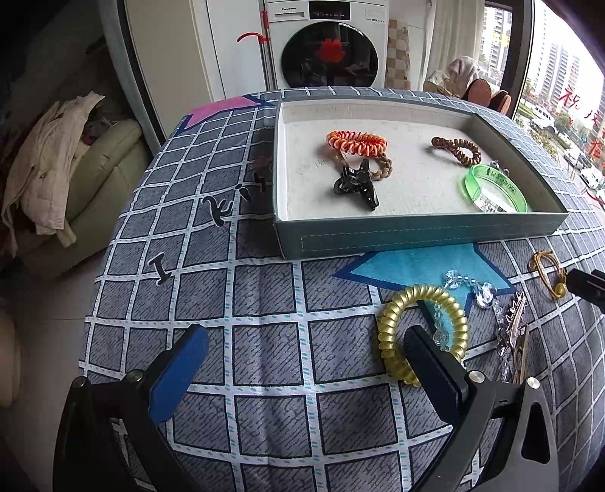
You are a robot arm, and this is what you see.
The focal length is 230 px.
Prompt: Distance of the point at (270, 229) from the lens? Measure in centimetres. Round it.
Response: 16

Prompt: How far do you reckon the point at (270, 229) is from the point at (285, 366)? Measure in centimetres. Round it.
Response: 9

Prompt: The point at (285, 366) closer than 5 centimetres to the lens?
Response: no

